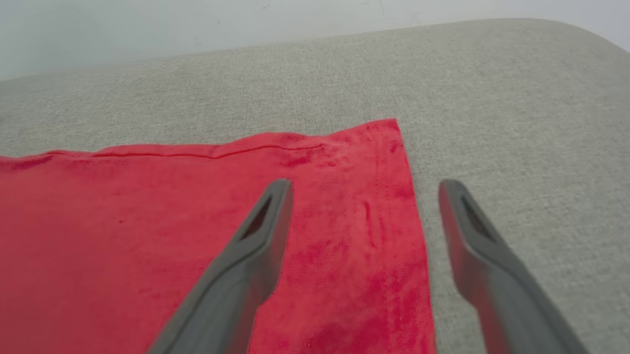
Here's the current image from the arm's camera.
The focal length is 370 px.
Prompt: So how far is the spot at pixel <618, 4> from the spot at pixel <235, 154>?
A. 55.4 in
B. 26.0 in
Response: B. 26.0 in

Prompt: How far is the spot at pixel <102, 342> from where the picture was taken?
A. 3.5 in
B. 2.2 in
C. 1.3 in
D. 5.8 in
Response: D. 5.8 in

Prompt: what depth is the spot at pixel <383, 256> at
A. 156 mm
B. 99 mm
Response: A. 156 mm

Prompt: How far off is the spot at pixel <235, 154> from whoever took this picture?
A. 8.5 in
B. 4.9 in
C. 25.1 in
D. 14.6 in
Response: A. 8.5 in

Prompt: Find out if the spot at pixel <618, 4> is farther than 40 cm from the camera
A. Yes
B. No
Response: A. Yes

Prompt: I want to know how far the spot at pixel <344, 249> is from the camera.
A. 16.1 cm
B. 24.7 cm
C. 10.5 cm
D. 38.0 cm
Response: A. 16.1 cm

